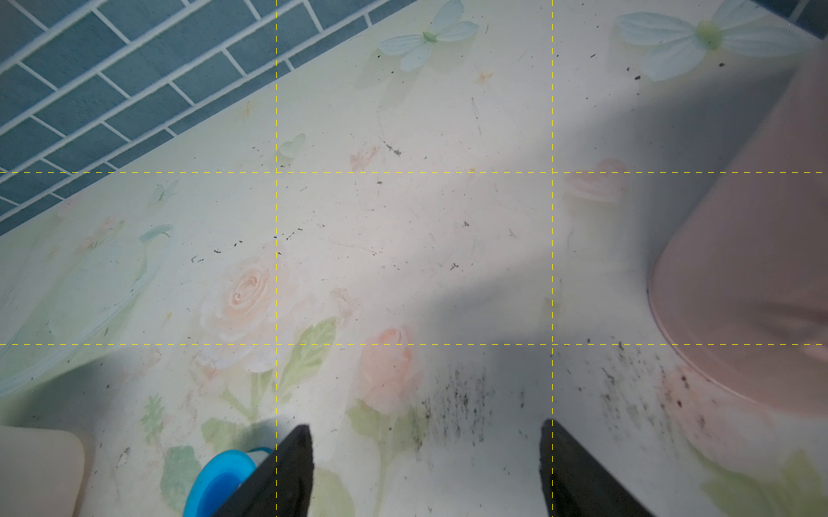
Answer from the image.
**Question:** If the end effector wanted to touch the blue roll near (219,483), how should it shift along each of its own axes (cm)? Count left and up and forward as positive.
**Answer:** [11.6, -9.3, 3.5]

